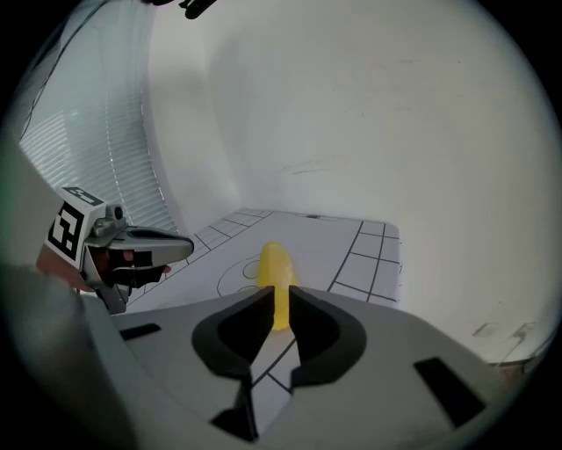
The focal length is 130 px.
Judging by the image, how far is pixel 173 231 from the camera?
0.429 metres

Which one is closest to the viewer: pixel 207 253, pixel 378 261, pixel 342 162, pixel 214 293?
pixel 378 261

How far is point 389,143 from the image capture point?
0.592 feet

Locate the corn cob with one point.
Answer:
(275, 263)

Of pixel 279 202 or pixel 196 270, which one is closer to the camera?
pixel 196 270

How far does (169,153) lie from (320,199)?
551mm

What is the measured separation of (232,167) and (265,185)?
0.207 meters

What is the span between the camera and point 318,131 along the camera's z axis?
0.846 ft

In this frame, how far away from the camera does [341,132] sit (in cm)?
22.9

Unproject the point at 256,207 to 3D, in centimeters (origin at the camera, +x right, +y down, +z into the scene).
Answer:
(-10.2, -6.7, 54.6)

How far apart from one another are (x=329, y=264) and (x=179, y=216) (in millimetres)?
519

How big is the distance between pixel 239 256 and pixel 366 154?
0.341m

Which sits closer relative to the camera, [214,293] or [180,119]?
[214,293]

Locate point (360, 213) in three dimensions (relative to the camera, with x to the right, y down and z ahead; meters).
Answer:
(0.185, -0.025, 0.282)

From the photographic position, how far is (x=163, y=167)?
1.189 ft

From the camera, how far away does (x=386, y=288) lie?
0.134m

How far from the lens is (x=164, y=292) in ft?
0.682

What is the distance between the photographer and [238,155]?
47.5 centimetres
